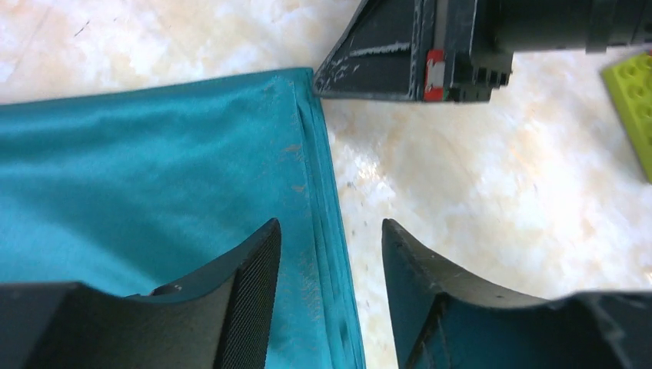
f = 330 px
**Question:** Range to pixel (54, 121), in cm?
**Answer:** Approx. 19.6 centimetres

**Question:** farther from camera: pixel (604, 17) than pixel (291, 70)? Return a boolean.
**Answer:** False

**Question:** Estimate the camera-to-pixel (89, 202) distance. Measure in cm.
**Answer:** Approx. 20.0 centimetres

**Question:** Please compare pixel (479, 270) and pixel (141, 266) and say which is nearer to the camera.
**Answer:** Pixel (141, 266)

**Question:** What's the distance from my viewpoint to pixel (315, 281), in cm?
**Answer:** Approx. 21.9 centimetres

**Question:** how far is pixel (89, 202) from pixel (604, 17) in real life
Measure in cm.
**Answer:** Approx. 26.3 centimetres

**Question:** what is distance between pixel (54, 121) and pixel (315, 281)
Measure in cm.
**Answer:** Approx. 18.7 centimetres

